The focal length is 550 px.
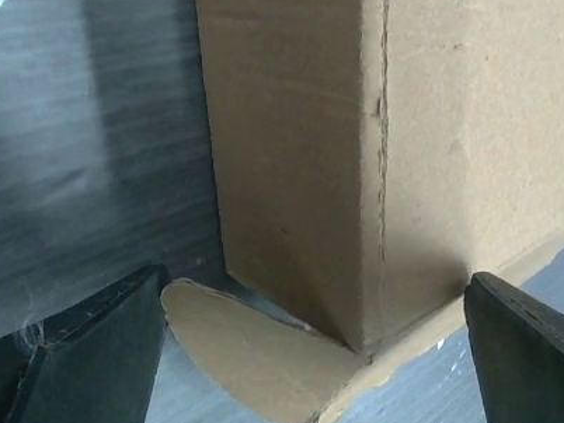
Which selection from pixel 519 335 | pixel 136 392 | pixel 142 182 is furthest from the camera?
pixel 142 182

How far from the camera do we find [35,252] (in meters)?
0.137

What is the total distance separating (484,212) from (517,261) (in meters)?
0.032

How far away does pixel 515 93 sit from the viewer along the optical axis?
0.141 m

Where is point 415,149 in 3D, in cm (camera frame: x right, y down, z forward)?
(2.9, -1.4, 11.9)

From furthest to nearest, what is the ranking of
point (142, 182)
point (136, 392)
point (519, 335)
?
point (142, 182), point (136, 392), point (519, 335)

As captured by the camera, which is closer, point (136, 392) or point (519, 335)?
point (519, 335)

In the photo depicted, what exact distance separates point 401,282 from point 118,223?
75 millimetres

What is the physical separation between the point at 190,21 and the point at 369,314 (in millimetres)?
87

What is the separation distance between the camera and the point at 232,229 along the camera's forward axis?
159 mm

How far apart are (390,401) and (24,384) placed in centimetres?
21.4

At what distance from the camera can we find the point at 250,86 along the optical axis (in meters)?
0.132

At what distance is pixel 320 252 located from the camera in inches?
5.08

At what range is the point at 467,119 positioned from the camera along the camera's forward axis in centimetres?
13.0

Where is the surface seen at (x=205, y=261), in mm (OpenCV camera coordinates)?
(-23, 15, 169)

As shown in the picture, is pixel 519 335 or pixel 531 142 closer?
pixel 519 335

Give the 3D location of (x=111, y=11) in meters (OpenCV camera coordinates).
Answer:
(-0.040, -0.047, 0.131)

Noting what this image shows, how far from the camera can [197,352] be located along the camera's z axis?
0.483 ft

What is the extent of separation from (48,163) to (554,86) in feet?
0.452

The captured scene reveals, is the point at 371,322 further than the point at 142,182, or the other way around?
the point at 142,182

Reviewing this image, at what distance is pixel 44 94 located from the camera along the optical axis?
127 mm

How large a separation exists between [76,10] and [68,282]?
0.217 ft

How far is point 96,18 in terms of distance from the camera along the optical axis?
0.130 metres
